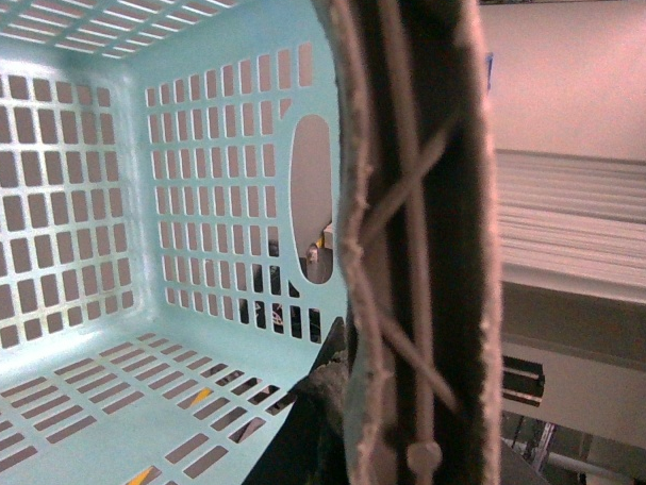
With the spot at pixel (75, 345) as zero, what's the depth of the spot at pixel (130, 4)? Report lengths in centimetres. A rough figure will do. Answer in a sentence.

I'd say -9 centimeters.

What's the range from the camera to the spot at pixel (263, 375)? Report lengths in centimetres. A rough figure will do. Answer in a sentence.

It's about 28 centimeters away.

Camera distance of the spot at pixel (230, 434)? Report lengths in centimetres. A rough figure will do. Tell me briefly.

23 centimeters from the camera.

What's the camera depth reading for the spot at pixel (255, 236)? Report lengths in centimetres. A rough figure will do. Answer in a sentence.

I'd say 31 centimeters.

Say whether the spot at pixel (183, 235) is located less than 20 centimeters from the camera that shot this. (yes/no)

no

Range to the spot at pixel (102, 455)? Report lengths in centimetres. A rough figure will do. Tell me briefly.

Maybe 22 centimeters.

